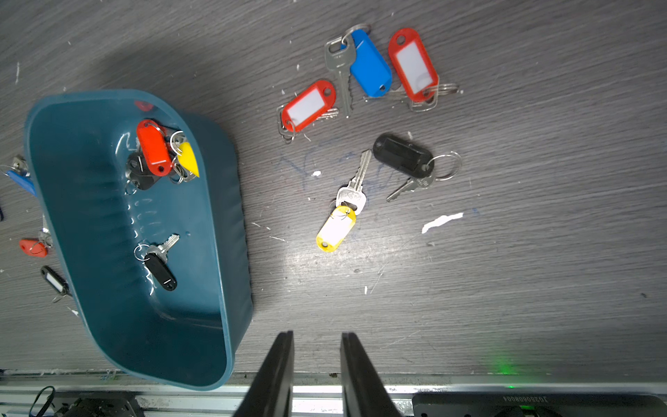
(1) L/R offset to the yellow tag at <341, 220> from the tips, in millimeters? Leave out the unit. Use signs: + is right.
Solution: 14
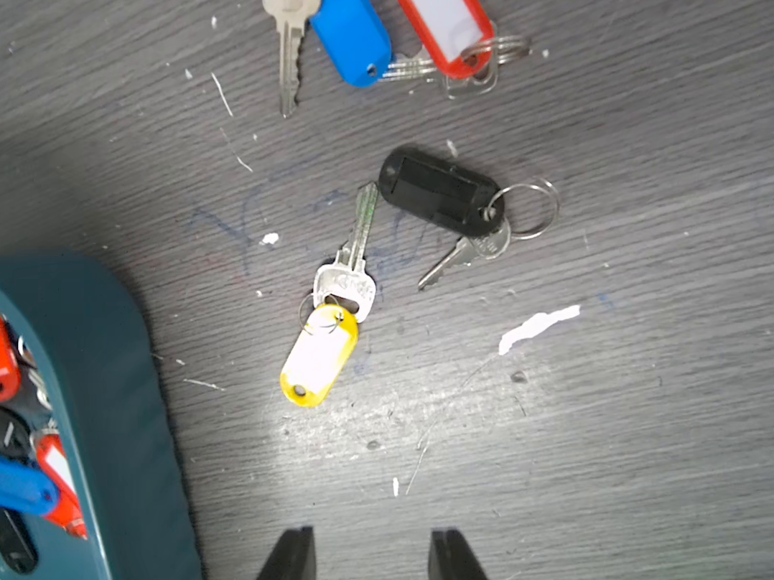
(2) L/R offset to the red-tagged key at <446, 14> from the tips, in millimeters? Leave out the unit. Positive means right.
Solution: 19
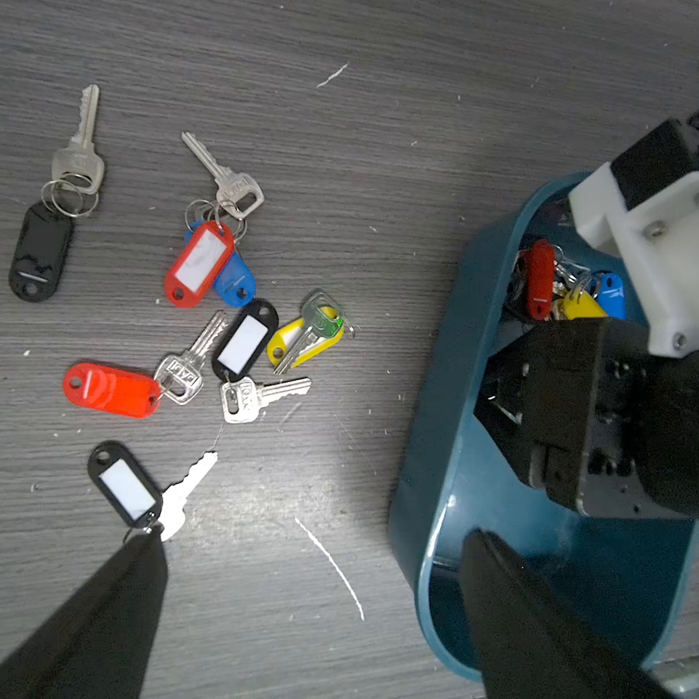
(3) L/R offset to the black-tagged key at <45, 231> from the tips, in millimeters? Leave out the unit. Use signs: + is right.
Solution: -131
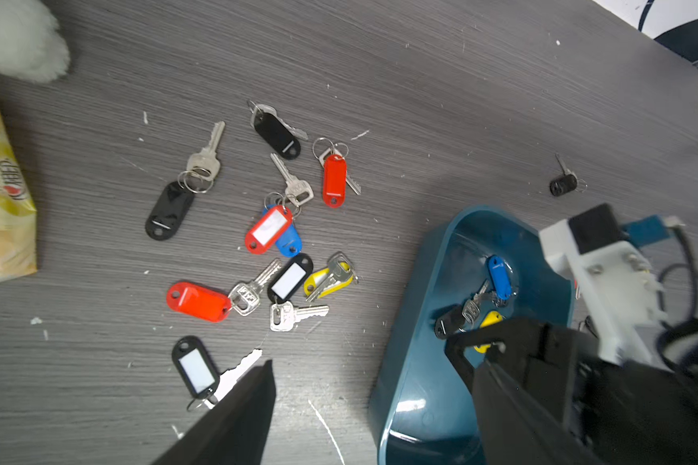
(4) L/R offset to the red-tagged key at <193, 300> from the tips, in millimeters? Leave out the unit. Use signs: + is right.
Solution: -143
